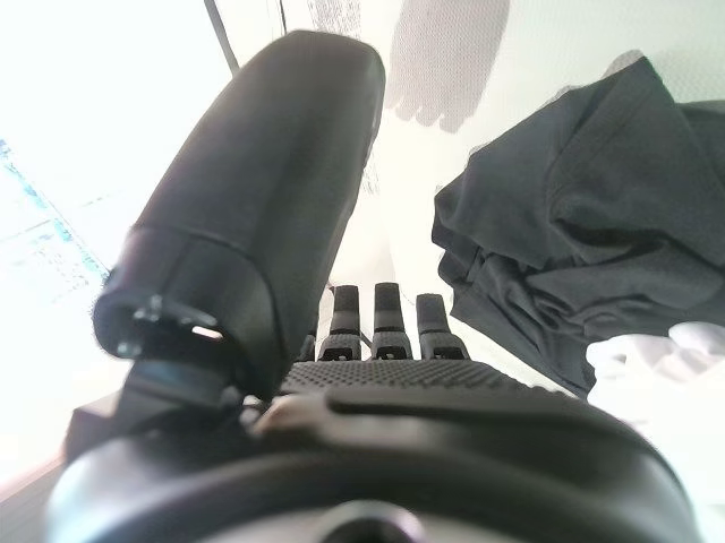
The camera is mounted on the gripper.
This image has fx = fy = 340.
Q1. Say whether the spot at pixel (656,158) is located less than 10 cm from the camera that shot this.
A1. no

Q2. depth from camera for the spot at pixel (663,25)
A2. 22.0 cm

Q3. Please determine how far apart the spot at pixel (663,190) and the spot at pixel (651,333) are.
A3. 10.4 cm

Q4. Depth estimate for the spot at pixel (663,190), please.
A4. 21.8 cm

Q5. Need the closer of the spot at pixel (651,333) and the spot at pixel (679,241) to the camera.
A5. the spot at pixel (679,241)

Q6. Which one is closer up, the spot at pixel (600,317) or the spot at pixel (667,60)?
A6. the spot at pixel (667,60)

